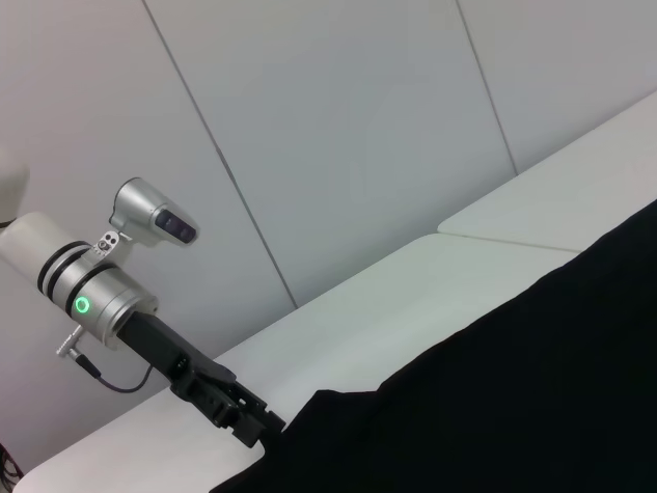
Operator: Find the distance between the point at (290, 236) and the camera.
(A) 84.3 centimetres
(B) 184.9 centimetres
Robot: (A)
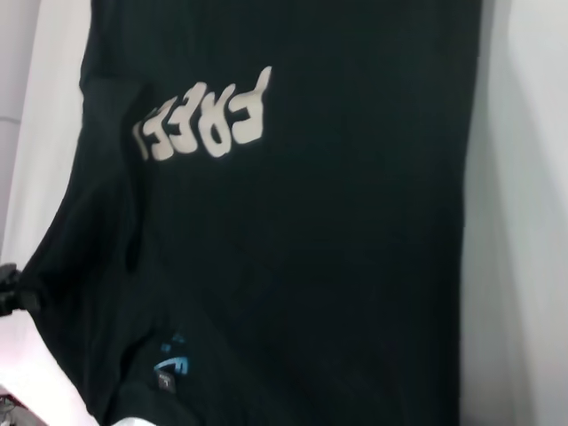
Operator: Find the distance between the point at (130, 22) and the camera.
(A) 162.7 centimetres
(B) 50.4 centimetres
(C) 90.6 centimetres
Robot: (B)
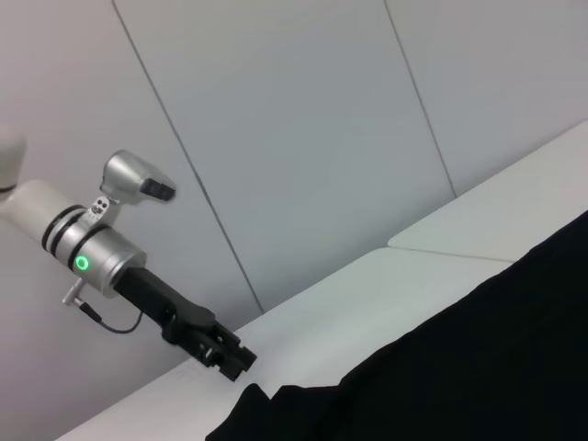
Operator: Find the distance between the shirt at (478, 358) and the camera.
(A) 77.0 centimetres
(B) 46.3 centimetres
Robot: (B)
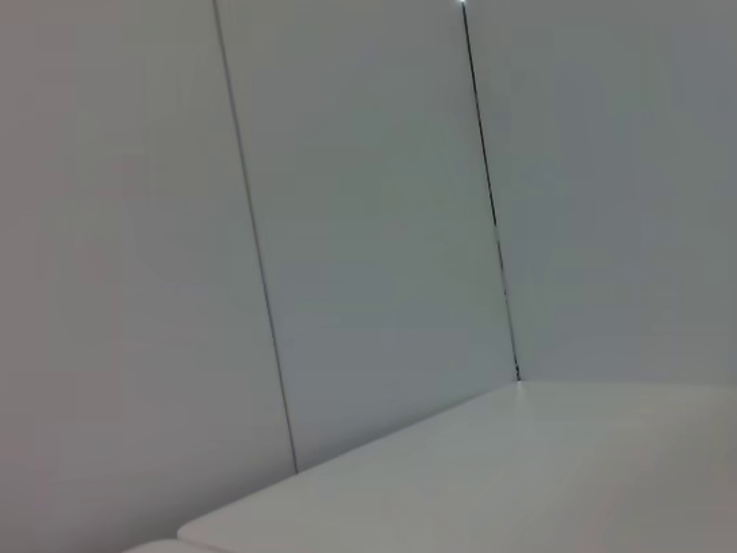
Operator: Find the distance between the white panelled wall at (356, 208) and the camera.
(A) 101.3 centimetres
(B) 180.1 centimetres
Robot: (A)
